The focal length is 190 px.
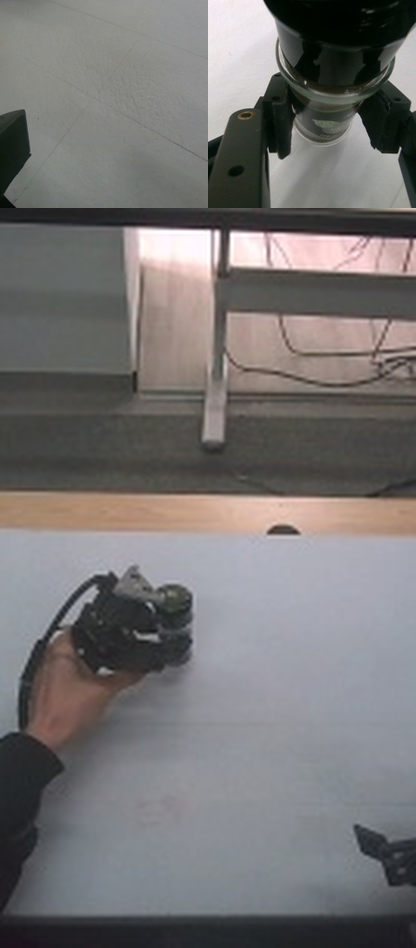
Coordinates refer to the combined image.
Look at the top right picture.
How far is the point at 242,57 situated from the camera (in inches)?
7.41

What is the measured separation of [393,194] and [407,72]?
0.377ft

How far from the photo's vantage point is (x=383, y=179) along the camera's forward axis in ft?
0.46

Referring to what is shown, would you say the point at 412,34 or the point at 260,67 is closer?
the point at 260,67

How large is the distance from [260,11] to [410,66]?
17.6 cm

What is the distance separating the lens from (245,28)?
8.09 inches

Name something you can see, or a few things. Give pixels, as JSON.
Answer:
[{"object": "small glass jar", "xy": [335, 65]}]

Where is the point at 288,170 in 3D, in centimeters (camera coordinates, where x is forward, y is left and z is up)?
(14.3, 1.8, -5.1)

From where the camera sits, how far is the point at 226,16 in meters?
0.21

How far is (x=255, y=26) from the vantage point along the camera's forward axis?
0.21 metres

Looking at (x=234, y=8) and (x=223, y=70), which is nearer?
(x=223, y=70)

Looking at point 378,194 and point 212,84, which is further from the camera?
point 212,84

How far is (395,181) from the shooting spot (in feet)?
0.46

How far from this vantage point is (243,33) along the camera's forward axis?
20.2 centimetres

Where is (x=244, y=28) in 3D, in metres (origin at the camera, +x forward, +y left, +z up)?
(0.205, 0.073, 0.083)

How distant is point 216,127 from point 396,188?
0.495 feet

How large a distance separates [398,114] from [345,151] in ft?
0.30

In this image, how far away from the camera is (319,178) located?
141mm
